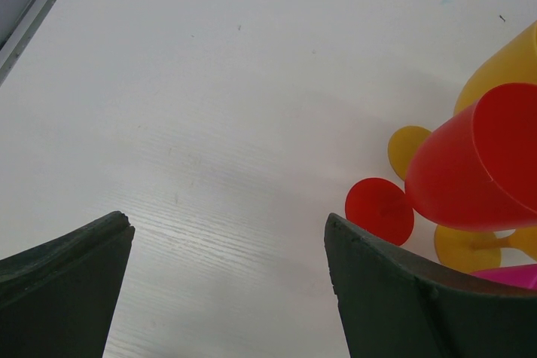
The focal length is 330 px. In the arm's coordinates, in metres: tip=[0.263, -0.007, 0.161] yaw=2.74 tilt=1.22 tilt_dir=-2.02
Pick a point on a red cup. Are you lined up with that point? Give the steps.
Red cup: at (479, 172)
Going straight down, the gripper lands at: (207, 253)
Gap right in the picture ≈ 0.133 m
Gap up in the picture ≈ 0.028 m
Picture right, in the arm's axes = (cos(yaw), sin(yaw)) = (cos(2.74), sin(2.74)) = (-0.920, 0.391)
Picture up, in the arm's axes = (-sin(yaw), cos(yaw)) = (-0.391, -0.920)
Move = gap right · picture right + gap up · picture up = 0.133 · (-0.920, 0.391) + 0.028 · (-0.391, -0.920) = (-0.133, 0.026) m
Goal = tip + move = (0.263, -0.007) + (-0.133, 0.026) = (0.130, 0.019) m
Distance to move = √((-0.133)² + 0.026²) = 0.136 m
Lined up (within 0.02 m)? 0.136 ≥ 0.02, so no
